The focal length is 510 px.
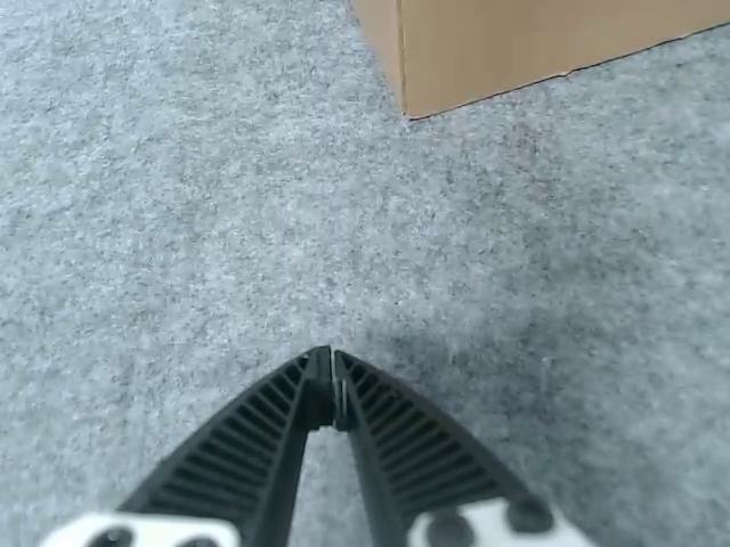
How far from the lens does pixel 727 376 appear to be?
15.6cm

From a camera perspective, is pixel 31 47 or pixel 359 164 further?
pixel 31 47

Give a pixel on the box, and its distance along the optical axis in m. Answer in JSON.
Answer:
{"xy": [513, 46], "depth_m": 0.189}

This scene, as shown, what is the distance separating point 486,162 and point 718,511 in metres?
0.132

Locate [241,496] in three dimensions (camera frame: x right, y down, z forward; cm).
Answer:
(-1.9, 3.5, 8.2)

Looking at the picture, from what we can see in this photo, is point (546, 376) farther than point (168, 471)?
Yes

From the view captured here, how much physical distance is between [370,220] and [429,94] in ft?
0.181

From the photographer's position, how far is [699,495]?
14.4 cm

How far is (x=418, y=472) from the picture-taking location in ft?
0.281

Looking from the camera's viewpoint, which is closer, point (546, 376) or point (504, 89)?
point (546, 376)

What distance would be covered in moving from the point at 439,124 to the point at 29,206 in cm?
17.0

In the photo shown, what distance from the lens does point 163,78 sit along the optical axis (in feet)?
0.762

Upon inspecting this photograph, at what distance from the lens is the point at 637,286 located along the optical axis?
0.171 meters

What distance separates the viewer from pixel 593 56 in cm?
20.5

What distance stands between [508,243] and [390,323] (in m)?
0.051

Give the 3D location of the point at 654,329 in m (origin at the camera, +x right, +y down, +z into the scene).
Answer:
(0.092, 0.018, 0.164)

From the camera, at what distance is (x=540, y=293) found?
0.567ft

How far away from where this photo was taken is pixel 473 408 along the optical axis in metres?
0.160
